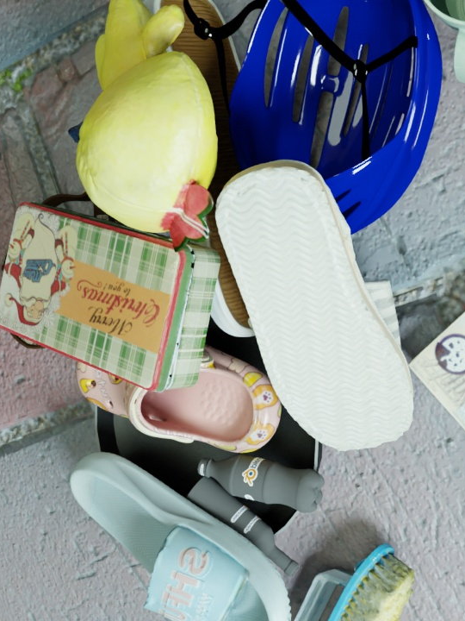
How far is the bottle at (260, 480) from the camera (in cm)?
67.4
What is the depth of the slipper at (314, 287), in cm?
60.3
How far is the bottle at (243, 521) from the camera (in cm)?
68.7
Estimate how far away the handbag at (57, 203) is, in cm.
74.2
